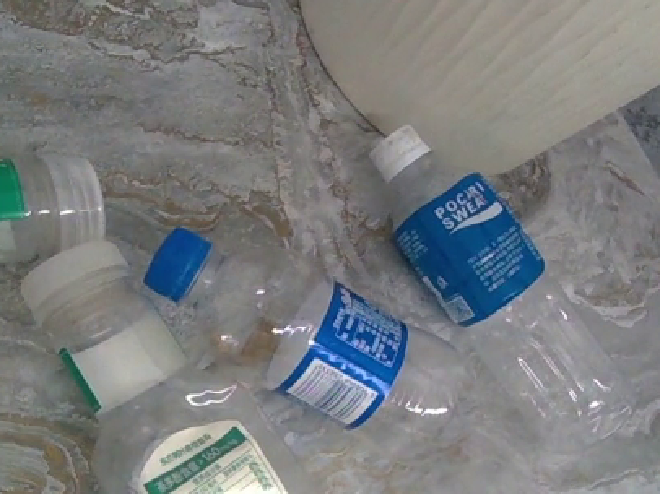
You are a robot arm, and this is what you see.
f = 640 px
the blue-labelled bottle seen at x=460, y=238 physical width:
2.4 inches
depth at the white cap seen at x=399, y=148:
14.0 inches
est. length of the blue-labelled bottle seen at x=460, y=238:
8.2 inches
